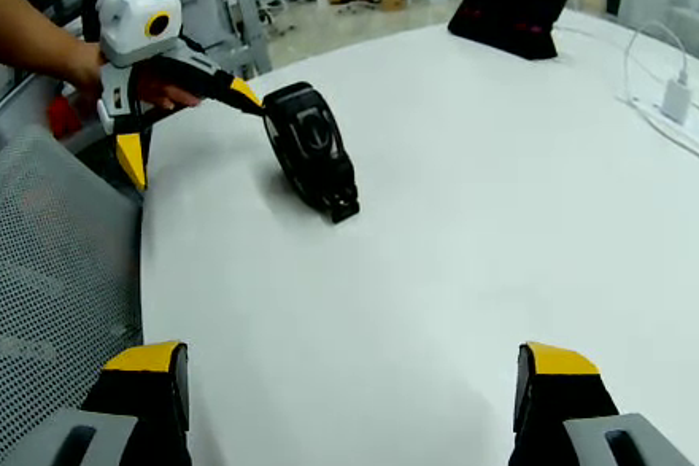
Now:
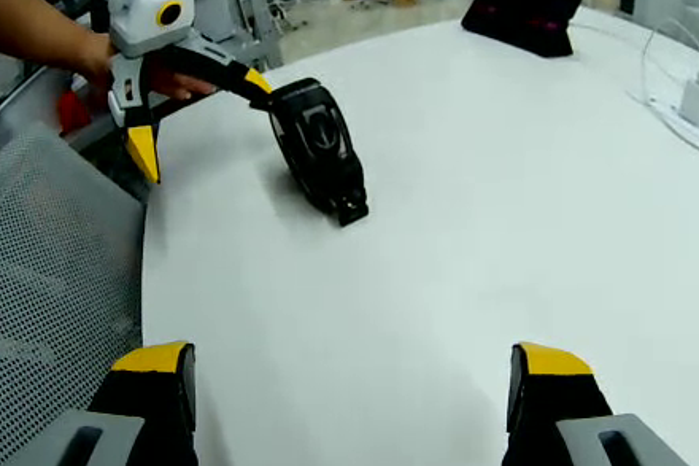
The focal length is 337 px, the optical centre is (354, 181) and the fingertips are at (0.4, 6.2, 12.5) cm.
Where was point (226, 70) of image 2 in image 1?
[212, 80]
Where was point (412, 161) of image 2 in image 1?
[402, 162]
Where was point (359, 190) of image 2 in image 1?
[351, 187]
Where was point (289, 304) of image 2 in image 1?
[284, 300]
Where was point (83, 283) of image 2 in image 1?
[83, 283]
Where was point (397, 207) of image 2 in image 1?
[390, 207]
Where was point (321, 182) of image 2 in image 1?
[314, 181]
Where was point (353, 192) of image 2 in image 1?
[345, 190]
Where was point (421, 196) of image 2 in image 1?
[412, 195]
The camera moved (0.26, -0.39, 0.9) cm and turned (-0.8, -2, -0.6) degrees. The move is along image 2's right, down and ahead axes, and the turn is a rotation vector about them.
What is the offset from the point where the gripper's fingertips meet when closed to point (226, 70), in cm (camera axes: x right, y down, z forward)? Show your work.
In image 1: (212, 80)
Lens distortion: too large to triangulate
Depth: about 28.9 cm
Right of the camera: about -12.0 cm
Down from the camera: about -10.4 cm
From the fingertips = (right, down, depth) - fingertips = (-12.0, -10.4, 28.9) - (0.4, 6.2, 12.5) = (-12.4, -16.6, 16.4) cm
If I closed now, would that point be between the fingertips? no
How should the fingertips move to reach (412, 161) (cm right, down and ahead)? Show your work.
In image 1: (402, 162)
Lens distortion: small
With the camera's turn undone = (402, 162) rotated by (0.8, 2, 0.6) degrees = (414, 158)
Parallax in y = 158 - 161 = -3 px, too small to triangulate
Depth: about 26.8 cm
Right of the camera = (x - centre x) * depth / focal length = (412 - 354) * 26.8 / 337 = 4.6 cm
Down from the camera = (y - centre y) * depth / focal length = (161 - 181) * 26.8 / 337 = -1.6 cm
From the fingertips = (right, down, depth) - fingertips = (4.6, -1.6, 26.8) - (0.4, 6.2, 12.5) = (4.2, -7.8, 14.3) cm
If I closed now, would that point be between the fingertips? no
